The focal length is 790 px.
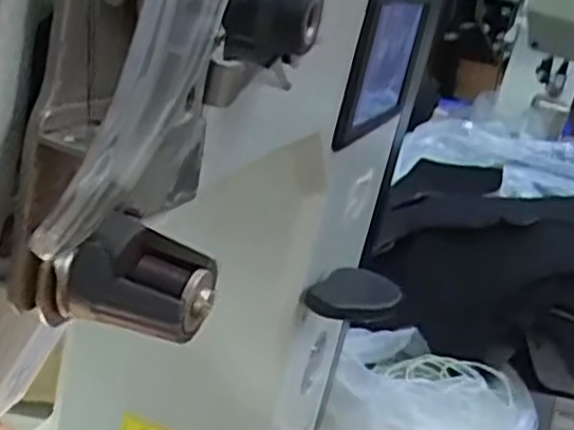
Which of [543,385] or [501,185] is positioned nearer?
[543,385]

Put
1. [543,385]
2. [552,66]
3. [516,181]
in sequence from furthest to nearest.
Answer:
[552,66] > [516,181] > [543,385]

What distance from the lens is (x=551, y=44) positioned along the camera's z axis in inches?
44.02

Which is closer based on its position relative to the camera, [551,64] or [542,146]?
[542,146]

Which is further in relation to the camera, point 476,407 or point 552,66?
point 552,66

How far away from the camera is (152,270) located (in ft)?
0.515

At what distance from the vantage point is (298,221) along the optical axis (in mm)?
390

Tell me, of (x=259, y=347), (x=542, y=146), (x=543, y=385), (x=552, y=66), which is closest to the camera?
(x=259, y=347)

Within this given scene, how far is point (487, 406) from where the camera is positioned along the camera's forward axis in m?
0.634

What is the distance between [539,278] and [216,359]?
40.2 centimetres

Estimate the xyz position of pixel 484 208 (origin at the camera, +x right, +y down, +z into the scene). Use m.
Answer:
(0.195, -0.006, 0.771)

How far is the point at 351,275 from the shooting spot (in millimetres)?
435

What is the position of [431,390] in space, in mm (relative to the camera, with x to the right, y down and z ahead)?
(116, 140, 624)

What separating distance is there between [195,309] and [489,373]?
0.594m

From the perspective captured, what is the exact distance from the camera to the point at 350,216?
0.460 meters

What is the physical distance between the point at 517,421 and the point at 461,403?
5.9 cm

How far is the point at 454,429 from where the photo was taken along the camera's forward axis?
2.019 ft

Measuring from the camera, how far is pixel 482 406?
63.2 cm

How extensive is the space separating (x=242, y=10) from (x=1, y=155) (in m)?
0.050

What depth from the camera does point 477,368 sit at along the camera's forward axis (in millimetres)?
696

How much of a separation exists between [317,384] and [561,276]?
0.863 feet

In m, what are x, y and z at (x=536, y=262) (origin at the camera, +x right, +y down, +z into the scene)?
(0.230, 0.044, 0.718)

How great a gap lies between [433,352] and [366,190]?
0.284m
